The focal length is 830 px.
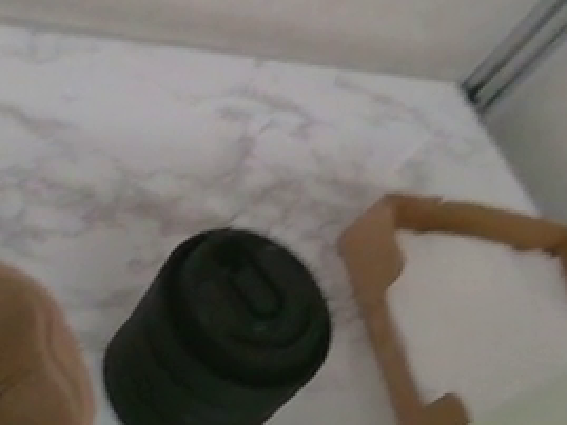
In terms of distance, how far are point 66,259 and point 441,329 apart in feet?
0.82

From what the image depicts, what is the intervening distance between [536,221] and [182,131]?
282 mm

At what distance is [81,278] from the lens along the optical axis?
1.511 ft

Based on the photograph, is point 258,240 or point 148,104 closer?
point 258,240

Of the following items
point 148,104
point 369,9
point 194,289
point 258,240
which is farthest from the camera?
point 369,9

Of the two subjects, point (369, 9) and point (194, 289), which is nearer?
point (194, 289)

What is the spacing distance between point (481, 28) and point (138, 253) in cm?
48.7

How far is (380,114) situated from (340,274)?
0.695ft

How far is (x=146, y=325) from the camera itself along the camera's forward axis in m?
0.39

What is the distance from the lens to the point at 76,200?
0.49 m

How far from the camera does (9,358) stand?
0.35 m

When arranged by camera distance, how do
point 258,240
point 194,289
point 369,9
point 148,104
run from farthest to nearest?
point 369,9 → point 148,104 → point 258,240 → point 194,289

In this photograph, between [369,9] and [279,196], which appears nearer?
[279,196]

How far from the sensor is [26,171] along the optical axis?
48.5cm

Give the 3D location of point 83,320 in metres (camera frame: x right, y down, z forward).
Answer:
(-0.110, 0.059, 0.443)

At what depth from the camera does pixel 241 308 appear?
38.0 cm

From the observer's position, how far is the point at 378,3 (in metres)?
0.73

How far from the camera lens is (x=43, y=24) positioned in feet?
1.89

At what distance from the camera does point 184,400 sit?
0.38 m

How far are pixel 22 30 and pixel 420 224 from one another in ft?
1.03

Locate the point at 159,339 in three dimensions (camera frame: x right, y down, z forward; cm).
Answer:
(-5.8, 5.9, 37.9)

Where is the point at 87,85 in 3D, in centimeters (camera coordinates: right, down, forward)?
(-13.6, -8.8, 56.1)

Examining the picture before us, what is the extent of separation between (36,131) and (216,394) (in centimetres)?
22.8
